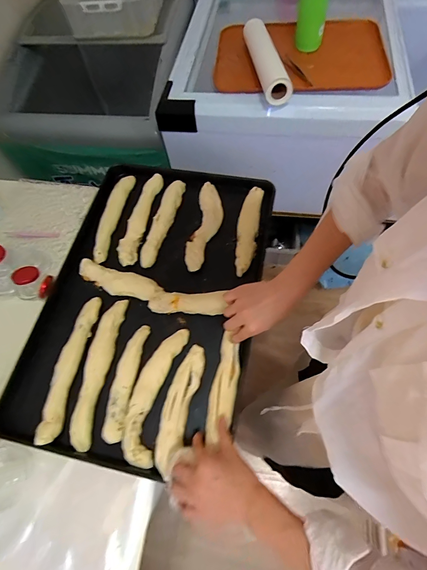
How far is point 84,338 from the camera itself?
59.3cm

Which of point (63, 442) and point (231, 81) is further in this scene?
point (231, 81)

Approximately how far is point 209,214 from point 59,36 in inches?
32.85

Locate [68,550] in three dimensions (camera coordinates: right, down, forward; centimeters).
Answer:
(-21.4, 38.9, 48.3)

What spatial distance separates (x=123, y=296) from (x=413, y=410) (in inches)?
21.05

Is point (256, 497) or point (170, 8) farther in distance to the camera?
point (170, 8)

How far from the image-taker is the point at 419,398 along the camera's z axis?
191mm

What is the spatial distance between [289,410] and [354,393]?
232mm

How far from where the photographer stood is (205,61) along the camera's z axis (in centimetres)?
87.8

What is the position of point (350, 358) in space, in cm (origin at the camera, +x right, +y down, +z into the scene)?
(12.0, 6.4, 27.8)

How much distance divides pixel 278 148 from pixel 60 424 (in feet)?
2.711

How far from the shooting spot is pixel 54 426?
53.0 cm

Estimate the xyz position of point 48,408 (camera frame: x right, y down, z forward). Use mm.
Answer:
(-274, 204, 535)

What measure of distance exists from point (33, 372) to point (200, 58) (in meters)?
0.915

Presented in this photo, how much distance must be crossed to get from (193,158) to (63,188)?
346 mm

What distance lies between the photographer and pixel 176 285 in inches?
24.85

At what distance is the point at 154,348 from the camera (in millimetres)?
590

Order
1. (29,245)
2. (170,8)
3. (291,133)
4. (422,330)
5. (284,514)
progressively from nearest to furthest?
1. (422,330)
2. (284,514)
3. (29,245)
4. (291,133)
5. (170,8)

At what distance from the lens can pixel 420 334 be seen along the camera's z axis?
20.7 centimetres

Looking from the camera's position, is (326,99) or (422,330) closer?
(422,330)

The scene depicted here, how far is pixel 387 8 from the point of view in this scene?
102.3cm

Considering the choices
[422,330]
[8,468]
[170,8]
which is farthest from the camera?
[170,8]

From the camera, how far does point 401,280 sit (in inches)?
7.94
